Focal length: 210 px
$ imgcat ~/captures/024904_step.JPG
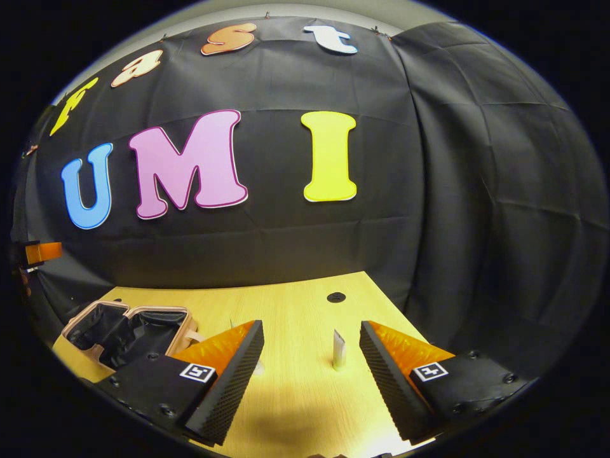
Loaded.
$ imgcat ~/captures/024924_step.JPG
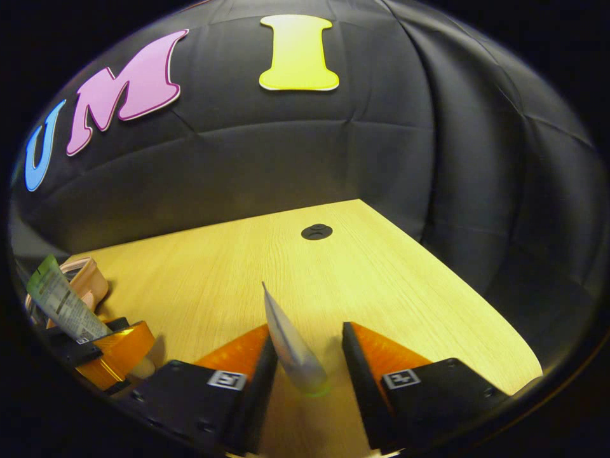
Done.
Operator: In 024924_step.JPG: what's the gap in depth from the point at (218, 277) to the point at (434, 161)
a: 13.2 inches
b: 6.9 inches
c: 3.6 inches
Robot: b
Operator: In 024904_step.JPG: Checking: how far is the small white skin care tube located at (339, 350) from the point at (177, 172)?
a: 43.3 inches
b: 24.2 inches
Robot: b
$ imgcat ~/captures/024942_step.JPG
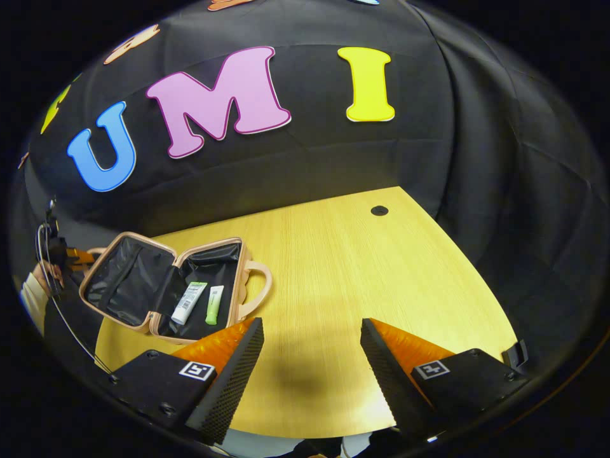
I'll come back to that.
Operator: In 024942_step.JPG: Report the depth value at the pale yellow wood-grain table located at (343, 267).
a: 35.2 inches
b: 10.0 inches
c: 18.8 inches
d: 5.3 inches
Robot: c
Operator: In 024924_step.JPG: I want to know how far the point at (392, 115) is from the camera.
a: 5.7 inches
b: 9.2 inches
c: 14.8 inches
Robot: c
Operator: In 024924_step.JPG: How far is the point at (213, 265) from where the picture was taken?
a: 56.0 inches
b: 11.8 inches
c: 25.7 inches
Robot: b
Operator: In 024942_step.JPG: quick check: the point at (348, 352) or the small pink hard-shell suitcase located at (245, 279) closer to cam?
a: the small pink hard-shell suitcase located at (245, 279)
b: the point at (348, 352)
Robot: b
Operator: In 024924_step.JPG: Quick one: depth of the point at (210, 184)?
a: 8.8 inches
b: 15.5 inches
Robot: b
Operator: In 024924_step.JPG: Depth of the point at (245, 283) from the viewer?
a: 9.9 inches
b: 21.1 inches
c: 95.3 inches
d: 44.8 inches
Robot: a
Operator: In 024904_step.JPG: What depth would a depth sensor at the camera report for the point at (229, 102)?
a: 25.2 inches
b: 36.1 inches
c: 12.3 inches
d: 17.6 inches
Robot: d
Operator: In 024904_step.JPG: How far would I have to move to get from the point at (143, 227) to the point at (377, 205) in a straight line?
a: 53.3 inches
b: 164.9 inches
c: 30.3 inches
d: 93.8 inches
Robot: c
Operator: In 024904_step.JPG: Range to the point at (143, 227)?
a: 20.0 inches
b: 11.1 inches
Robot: a
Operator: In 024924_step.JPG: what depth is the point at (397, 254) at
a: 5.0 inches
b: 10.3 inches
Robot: b
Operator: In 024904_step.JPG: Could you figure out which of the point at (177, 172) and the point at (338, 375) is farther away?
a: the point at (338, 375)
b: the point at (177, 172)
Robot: b
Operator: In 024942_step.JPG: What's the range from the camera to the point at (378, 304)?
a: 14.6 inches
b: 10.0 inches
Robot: a
